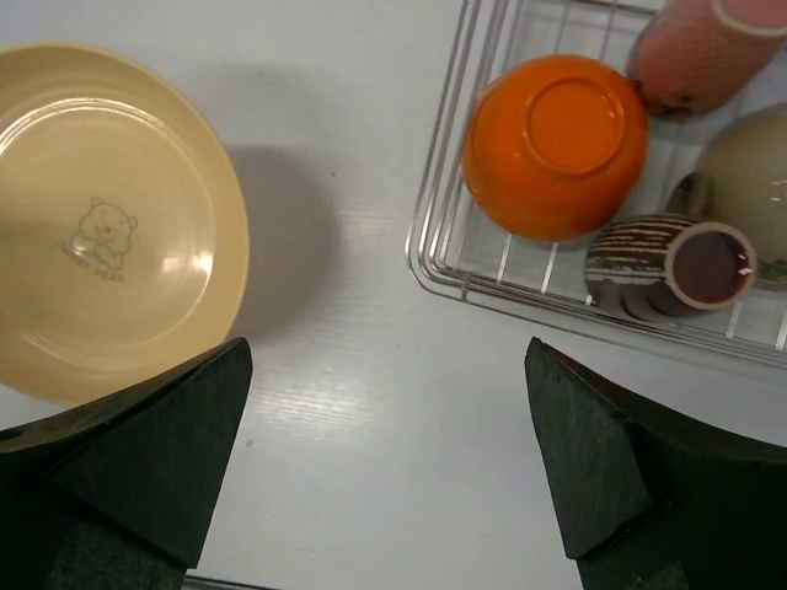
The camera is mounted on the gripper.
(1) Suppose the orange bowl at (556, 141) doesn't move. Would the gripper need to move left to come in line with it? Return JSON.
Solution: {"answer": false}
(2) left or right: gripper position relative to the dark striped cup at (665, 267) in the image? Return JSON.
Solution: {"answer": "left"}
